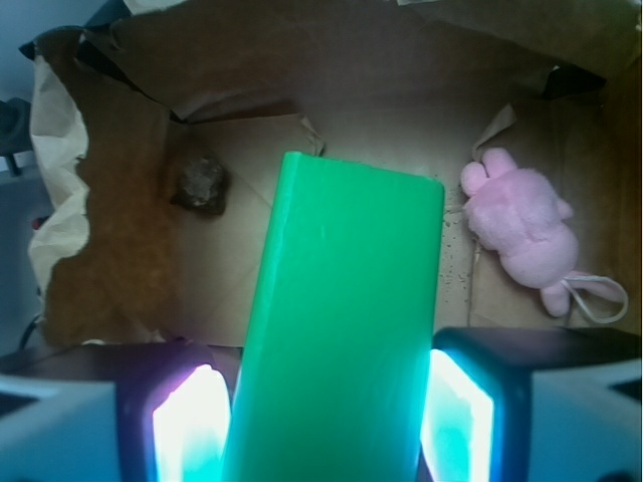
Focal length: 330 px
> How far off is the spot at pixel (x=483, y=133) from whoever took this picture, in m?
0.214
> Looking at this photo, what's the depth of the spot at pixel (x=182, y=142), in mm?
265
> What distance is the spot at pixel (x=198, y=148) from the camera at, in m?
0.262
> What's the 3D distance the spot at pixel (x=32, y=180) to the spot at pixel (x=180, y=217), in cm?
15.2
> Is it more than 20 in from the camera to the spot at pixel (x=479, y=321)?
No
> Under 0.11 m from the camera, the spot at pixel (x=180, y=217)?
No
